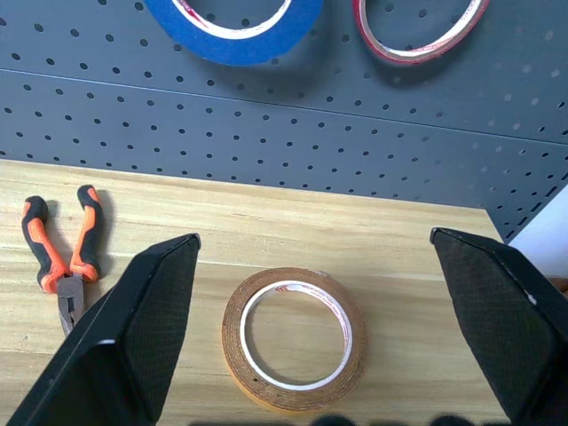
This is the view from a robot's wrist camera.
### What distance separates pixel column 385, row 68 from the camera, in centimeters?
26.7 cm.

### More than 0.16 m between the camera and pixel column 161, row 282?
No.

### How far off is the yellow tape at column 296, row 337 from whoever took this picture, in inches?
9.8 in.

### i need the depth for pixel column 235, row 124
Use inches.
12.0 in.

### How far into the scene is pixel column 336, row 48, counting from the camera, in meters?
0.257 m.

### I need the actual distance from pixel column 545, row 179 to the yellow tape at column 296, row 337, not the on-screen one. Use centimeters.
30.9 cm.

